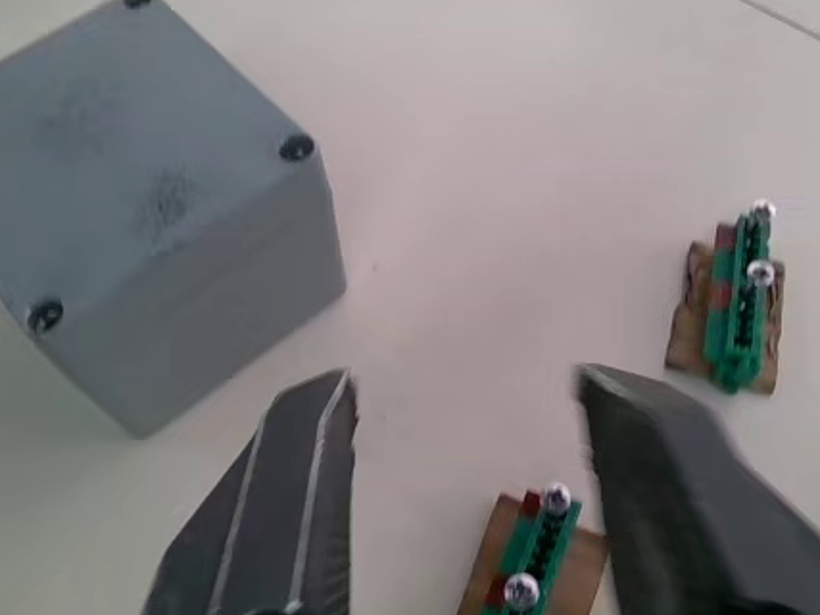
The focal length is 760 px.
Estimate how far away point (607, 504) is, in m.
0.089
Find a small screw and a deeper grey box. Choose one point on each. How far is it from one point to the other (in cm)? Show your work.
Small screw: pixel (298, 147), depth ≈ 16.4 cm
Deeper grey box: pixel (137, 202), depth ≈ 16.1 cm
Difference in the image plane ≈ 3.6 cm
Depth difference = 16.4 − 16.1 = 0.3 cm
Straight-line distance = √(difference in the image plane² + depth difference²) = √(3.6² + 0.3²) = 3.6 cm
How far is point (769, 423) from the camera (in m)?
0.183
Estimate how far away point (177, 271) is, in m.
0.157
